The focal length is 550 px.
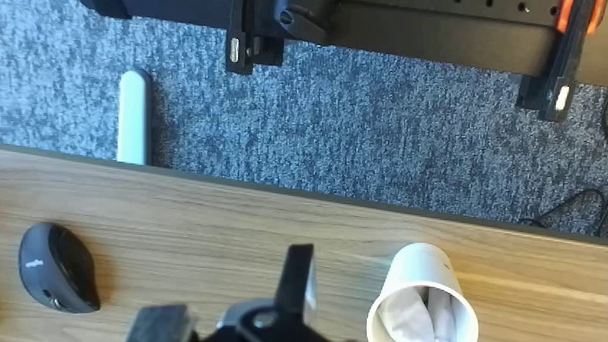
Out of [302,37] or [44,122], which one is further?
[44,122]

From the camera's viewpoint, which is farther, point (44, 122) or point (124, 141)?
point (44, 122)

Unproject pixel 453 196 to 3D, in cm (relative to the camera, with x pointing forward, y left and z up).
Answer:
(122.9, -34.3, -5.7)

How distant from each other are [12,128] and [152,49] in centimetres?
43.8

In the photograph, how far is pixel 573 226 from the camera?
118.1cm

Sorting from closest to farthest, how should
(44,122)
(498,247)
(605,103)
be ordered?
1. (498,247)
2. (605,103)
3. (44,122)

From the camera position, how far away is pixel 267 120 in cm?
128.9

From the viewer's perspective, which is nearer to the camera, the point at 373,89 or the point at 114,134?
the point at 373,89

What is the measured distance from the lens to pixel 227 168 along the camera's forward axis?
134.3 cm

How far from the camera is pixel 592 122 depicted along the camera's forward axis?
112.6 centimetres

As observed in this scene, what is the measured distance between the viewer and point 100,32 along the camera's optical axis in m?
1.329

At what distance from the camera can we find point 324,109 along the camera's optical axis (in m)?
1.252

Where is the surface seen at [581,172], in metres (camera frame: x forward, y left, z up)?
(1.153, -0.609, -0.003)

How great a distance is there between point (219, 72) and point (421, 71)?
45.3 cm

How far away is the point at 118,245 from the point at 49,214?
0.250 feet

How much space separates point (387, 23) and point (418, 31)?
26 millimetres

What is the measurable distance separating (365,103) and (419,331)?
2.730 feet

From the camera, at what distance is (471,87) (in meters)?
1.168

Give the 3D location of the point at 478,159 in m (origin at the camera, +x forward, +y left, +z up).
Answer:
(1.198, -0.390, 0.027)

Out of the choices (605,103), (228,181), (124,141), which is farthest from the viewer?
(124,141)

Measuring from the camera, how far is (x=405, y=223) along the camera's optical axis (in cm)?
52.0

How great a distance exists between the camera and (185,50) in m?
1.294

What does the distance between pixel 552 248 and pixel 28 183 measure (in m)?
0.525
